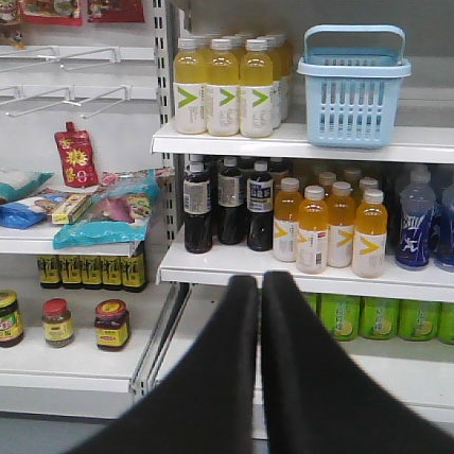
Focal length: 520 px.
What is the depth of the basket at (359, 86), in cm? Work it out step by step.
True size ≈ 16.2 cm
Endpoints: (306, 86), (400, 86)
Size in pixels = 400 - 306 = 94 px
Depth = focal length × true size / size in pixels = 520 × 16.2 / 94 = 89.6 cm
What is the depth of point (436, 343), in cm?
129.7
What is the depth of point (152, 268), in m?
1.523
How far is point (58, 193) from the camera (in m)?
1.331
